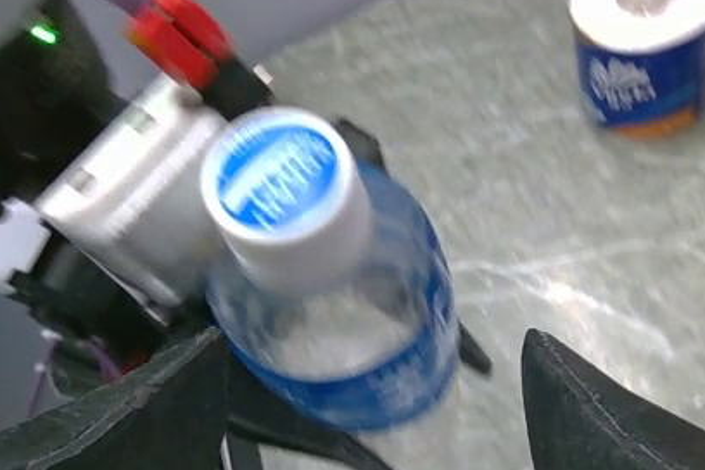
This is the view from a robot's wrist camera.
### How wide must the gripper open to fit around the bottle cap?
It measures about 2.8 centimetres.

